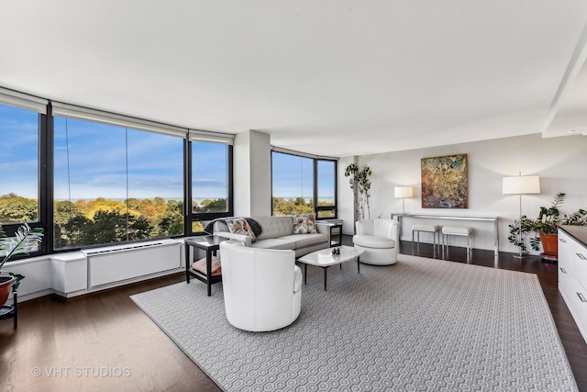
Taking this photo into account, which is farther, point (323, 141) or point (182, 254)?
point (323, 141)

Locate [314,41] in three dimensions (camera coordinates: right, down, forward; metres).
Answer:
(0.17, -1.24, 2.11)

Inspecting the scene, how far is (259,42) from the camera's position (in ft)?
6.96

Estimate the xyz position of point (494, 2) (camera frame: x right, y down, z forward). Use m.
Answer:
(1.28, -1.23, 1.67)

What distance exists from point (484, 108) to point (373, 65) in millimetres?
2291

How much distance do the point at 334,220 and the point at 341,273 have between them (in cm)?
395

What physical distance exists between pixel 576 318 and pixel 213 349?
3.41 metres

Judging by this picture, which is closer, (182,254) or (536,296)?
(536,296)

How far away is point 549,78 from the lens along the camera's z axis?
8.98ft

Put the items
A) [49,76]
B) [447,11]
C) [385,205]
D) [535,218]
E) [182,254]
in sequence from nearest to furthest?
[447,11]
[49,76]
[182,254]
[535,218]
[385,205]

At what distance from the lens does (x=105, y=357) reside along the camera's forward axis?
208 cm

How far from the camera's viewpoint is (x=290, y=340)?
2.29m

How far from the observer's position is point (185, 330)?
8.18ft

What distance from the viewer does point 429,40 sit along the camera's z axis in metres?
2.08

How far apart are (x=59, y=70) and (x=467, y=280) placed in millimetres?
5551

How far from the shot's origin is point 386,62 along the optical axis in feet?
8.00

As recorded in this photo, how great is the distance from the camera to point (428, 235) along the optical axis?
6641 mm

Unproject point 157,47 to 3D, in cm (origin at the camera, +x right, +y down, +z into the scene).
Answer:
(-113, -123, 218)

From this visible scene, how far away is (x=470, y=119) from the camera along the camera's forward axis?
4.26 meters

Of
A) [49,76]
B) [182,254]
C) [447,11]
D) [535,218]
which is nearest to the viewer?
[447,11]

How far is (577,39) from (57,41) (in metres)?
4.09

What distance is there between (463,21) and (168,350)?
3.38 m

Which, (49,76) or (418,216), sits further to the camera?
(418,216)
